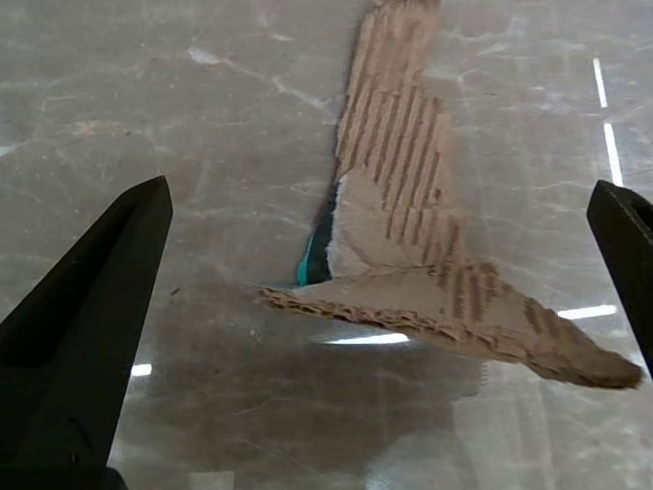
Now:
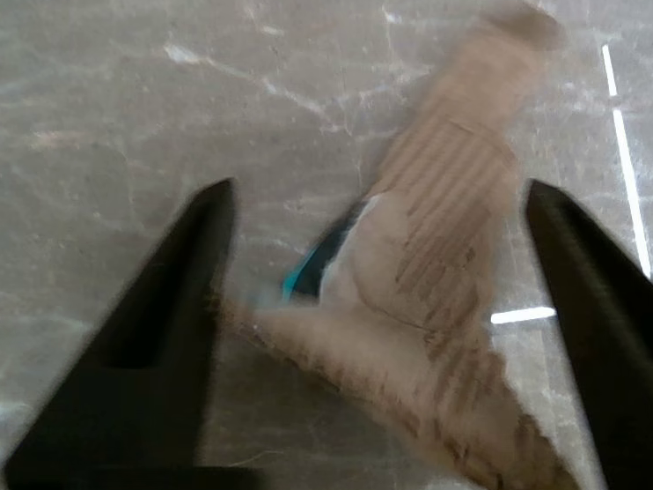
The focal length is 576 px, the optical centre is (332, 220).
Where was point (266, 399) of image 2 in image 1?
[274, 354]
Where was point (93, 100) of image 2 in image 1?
[127, 95]
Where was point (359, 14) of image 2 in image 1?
[357, 24]
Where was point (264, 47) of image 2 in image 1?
[274, 51]
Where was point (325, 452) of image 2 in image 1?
[325, 400]
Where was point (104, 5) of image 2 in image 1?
[136, 14]
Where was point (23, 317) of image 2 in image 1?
hidden
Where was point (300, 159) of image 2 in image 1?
[305, 148]
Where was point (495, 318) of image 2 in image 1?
hidden
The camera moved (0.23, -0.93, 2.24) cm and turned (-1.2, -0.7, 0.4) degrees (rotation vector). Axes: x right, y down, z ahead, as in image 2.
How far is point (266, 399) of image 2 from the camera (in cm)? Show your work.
Match in image 1: (274, 354)
Lens distortion: small
Corrected for the turn = (274, 354) rotated by (1.2, 0.7, -0.4) degrees = (282, 342)
Disparity in y = 342 − 399 = -57 px
Pixels from centre = 342 − 220 = 122 px
Depth = (focal length × move down − pixels from centre × move ahead) / disparity = (576 × (-0.93) − 122 × 2.24) / (-57) = (-535.68 − 273.28) / (-57) = -808.96 / (-57) = 14.2 cm
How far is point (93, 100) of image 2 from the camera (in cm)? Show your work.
Match in image 1: (127, 95)
Lens distortion: small
Corrected for the turn = (127, 95) rotated by (1.2, 0.7, -0.4) degrees = (133, 84)
Disparity in x = 133 − 93 = 40 px
Pixels from centre = 133 − 332 = -199 px
Depth = (focal length × move right − pixels from centre × move ahead) / disparity = (576 × 0.23 − (-199) × 2.24) / 40 = (132.48 − (-445.76)) / 40 = 578.24 / 40 = 14.5 cm
